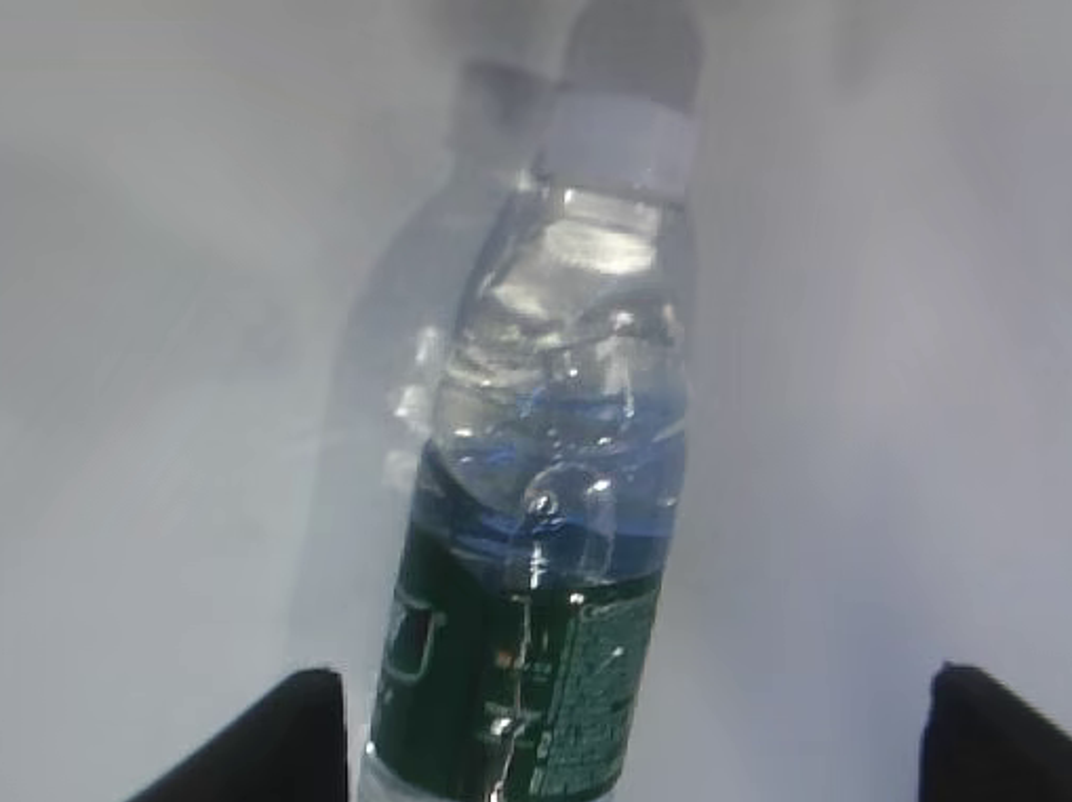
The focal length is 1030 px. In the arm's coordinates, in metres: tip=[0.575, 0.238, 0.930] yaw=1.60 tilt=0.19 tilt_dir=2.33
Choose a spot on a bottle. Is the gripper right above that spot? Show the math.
Bottle: pixel (548, 483)
Where the gripper would land: (566, 512)
Error right in the picture ≈ -0.004 m
Error up in the picture ≈ 0.006 m
Picture right, in the arm's axes = (cos(yaw), sin(yaw)) = (cos(1.60), sin(1.60)) = (-0.029, 1.000)
Picture up, in the arm's axes = (-sin(yaw), cos(yaw)) = (-1.000, -0.029)
Move = error right · picture right + error up · picture up = -0.004 · (-0.029, 1.000) + 0.006 · (-1.000, -0.029) = (-0.006, -0.004) m
Goal = tip + move = (0.575, 0.238) + (-0.006, -0.004) = (0.569, 0.234) m
Length of the move = √((-0.006)² + (-0.004)²) = 0.007 m
Lined up (within 0.02 m)? 0.007 < 0.02, so yes
